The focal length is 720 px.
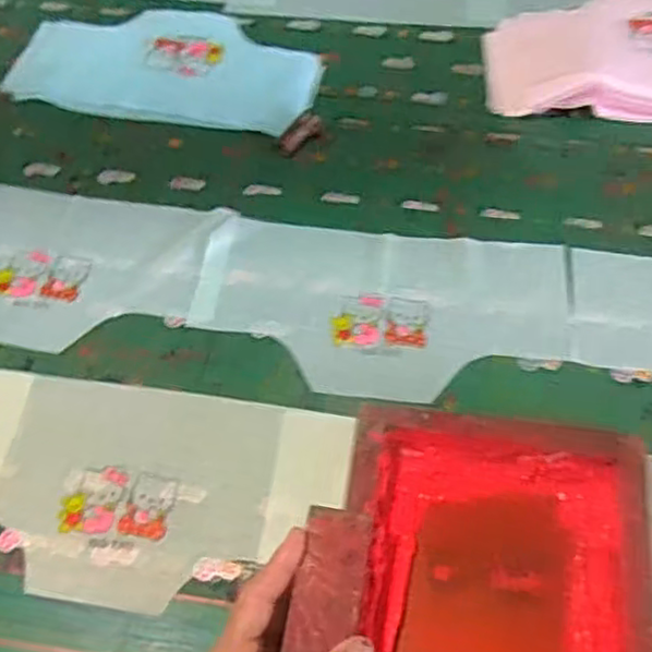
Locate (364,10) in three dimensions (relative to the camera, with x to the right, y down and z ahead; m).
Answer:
(0.047, -0.378, 0.856)

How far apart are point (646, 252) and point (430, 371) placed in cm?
24.0

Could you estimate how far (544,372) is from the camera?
0.60m

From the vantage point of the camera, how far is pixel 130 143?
0.76 meters

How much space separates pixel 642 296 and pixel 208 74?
1.667 feet

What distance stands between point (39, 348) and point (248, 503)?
234 millimetres

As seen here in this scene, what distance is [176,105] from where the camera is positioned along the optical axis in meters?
0.77

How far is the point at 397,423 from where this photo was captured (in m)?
0.54

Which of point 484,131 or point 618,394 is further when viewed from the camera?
point 484,131

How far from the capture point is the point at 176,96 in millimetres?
774

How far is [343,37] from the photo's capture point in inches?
32.60

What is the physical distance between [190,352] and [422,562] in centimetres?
26.1

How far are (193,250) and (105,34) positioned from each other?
0.34 meters

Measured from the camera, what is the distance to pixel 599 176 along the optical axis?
2.308 ft

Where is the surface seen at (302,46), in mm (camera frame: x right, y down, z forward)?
(-27, -321, 822)

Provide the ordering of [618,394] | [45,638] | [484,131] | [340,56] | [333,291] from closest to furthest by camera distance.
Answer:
[45,638], [618,394], [333,291], [484,131], [340,56]

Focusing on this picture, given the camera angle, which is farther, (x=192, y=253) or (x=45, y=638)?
(x=192, y=253)

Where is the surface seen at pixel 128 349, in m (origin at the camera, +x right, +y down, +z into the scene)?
(-0.170, 0.020, 0.622)

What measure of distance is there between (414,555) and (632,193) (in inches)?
16.35

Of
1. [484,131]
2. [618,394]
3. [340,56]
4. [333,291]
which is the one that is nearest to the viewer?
[618,394]

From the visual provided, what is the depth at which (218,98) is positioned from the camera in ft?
2.53

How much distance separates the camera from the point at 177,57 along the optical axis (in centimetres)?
80.9

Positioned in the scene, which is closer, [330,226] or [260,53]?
[330,226]
